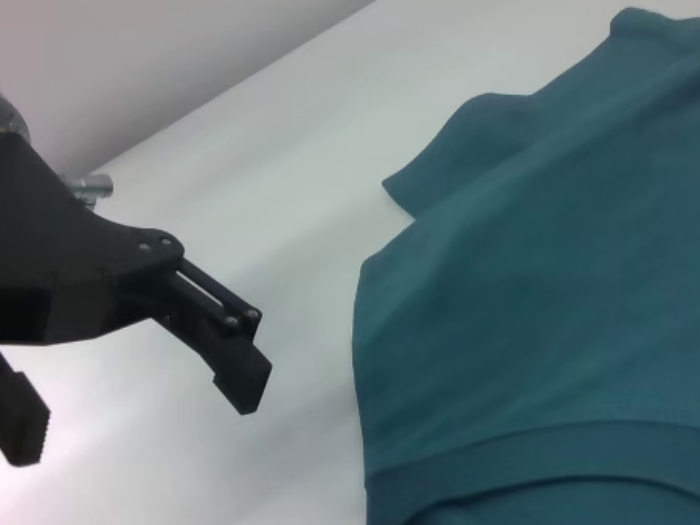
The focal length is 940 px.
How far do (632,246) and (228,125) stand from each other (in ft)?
1.28

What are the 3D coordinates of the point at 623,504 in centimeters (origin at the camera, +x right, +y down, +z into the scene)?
(8.5, 7.5, 28.9)

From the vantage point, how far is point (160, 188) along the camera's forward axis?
660 mm

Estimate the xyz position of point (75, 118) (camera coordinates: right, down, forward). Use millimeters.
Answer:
(-217, -113, 762)

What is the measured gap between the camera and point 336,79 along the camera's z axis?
67.5cm

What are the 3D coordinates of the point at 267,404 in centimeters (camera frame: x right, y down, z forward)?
(-3.6, 6.3, 41.2)

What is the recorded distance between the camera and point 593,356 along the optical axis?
34.4 centimetres

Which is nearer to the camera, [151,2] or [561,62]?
[561,62]

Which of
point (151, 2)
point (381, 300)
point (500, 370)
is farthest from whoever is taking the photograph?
point (151, 2)

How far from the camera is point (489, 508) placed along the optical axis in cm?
31.0

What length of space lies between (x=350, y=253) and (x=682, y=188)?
0.17 m

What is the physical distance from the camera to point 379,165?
54.3 cm

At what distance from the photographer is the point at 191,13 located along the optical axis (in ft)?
2.50

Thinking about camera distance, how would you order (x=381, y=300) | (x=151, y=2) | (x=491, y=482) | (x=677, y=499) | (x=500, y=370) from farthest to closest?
(x=151, y=2) > (x=381, y=300) > (x=500, y=370) > (x=491, y=482) > (x=677, y=499)

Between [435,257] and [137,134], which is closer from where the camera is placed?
[435,257]

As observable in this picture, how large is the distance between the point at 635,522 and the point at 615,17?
0.33 metres

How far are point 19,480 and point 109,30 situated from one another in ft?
1.34

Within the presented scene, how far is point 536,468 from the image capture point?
31.5 cm

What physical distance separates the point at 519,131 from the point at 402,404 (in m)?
0.18

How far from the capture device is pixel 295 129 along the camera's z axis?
637 mm

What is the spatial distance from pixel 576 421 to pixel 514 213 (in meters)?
0.13

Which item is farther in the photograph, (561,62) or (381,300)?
(561,62)

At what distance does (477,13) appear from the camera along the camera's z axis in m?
0.66
